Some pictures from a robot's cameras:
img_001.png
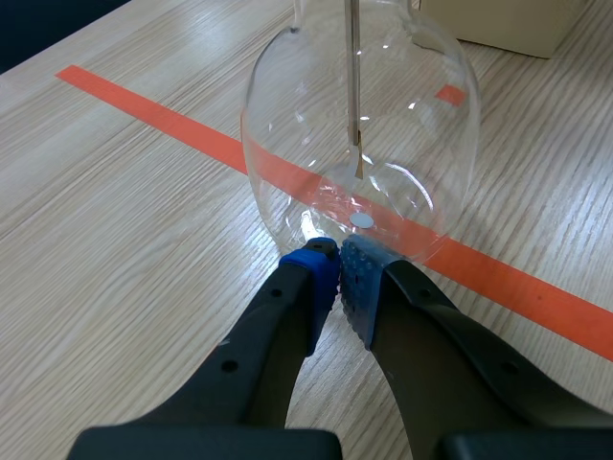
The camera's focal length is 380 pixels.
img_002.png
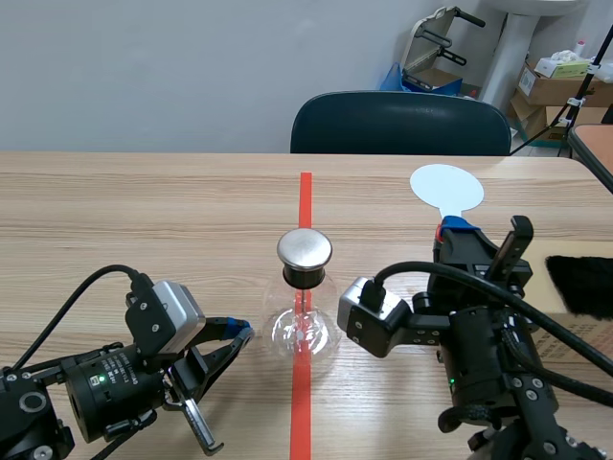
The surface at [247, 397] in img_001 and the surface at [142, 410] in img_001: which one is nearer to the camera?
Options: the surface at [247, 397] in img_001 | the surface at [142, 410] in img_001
the surface at [247, 397] in img_001
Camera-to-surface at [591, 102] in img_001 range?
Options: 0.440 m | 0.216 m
0.216 m
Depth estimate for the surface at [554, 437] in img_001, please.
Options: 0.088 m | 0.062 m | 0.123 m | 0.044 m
0.044 m
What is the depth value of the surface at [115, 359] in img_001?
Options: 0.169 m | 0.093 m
0.169 m
